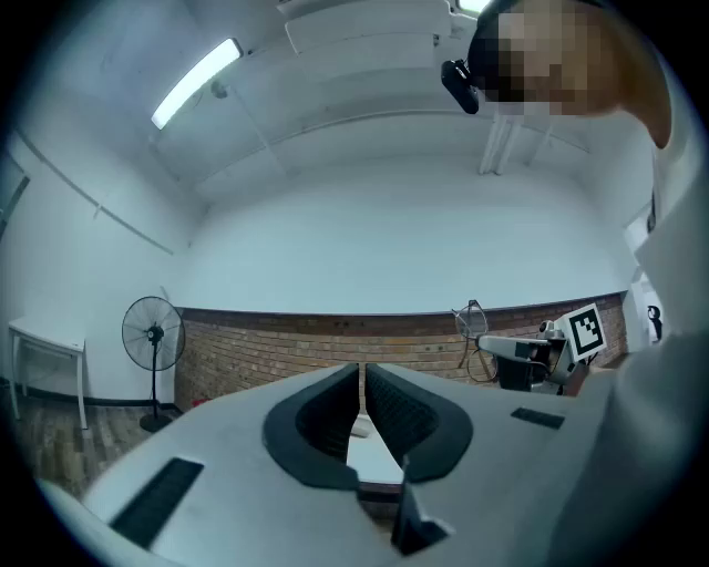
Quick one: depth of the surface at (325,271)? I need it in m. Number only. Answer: 1.20
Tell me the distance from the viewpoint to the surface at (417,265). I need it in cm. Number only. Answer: 108
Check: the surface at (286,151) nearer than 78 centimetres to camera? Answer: no
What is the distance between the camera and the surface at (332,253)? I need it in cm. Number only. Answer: 124
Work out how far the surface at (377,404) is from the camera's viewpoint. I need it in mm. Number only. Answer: 90
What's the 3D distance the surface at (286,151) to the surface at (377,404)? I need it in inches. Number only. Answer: 87
